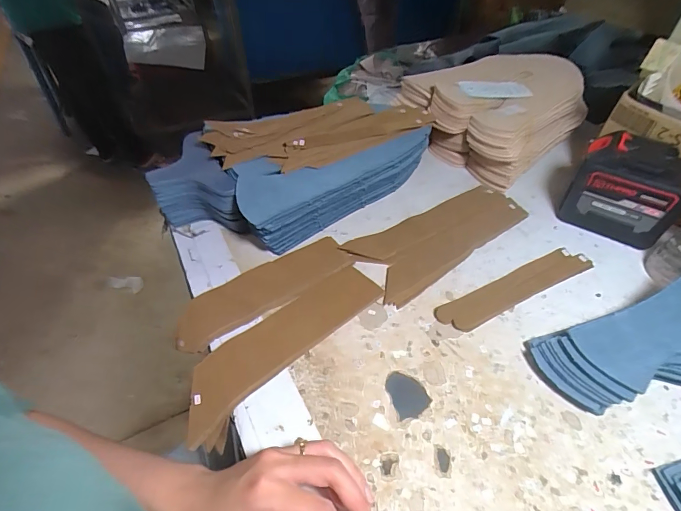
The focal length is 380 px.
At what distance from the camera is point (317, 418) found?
13.02 inches

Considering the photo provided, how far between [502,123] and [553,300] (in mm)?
253

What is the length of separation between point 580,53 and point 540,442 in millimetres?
1551

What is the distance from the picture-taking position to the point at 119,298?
1.573 meters

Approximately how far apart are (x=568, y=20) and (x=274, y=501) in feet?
5.807

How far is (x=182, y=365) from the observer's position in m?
1.325

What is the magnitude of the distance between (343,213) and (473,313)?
208 mm

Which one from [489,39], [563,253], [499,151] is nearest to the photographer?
[563,253]

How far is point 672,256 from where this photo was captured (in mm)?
423

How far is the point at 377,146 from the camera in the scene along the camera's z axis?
0.516m

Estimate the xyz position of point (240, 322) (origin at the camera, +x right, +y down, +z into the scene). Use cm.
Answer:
(-10.4, 6.9, 39.3)

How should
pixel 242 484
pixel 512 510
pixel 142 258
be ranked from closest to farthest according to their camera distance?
pixel 242 484, pixel 512 510, pixel 142 258

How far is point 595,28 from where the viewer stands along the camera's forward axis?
4.447 ft

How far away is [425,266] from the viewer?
446 millimetres

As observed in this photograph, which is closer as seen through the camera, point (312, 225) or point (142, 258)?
point (312, 225)

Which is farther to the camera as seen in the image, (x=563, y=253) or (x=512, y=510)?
(x=563, y=253)

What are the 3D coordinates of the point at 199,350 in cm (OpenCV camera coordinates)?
(-14.4, 9.7, 38.5)

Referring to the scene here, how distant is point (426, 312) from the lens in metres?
0.406

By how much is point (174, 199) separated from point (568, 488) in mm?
499

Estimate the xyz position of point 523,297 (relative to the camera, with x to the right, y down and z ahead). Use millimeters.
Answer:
(201, 47, 417)

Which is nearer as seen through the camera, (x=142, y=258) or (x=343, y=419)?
(x=343, y=419)

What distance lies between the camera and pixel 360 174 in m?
0.473

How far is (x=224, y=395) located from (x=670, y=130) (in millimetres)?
574
